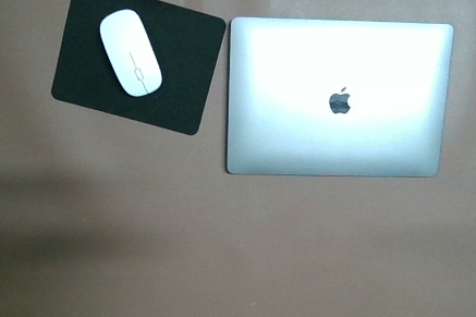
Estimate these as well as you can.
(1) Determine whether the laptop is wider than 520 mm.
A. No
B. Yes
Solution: A
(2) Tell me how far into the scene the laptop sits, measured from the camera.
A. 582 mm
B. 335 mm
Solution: A
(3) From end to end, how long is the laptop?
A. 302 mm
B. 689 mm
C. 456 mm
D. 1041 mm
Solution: A
